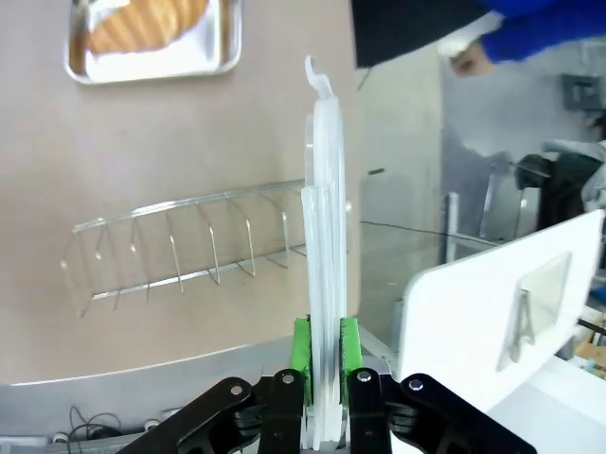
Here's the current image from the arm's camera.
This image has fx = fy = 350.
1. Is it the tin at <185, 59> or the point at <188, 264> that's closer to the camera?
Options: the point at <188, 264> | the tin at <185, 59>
the tin at <185, 59>
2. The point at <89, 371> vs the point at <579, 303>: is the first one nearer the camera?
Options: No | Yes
Yes
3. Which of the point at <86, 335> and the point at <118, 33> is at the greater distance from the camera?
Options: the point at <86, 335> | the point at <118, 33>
the point at <86, 335>
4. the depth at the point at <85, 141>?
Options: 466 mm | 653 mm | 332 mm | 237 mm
332 mm
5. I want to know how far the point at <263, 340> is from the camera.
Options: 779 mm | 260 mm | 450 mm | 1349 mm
450 mm
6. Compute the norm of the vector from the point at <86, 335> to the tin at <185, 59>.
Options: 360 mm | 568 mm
360 mm
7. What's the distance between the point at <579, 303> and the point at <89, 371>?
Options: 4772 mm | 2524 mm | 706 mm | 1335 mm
1335 mm
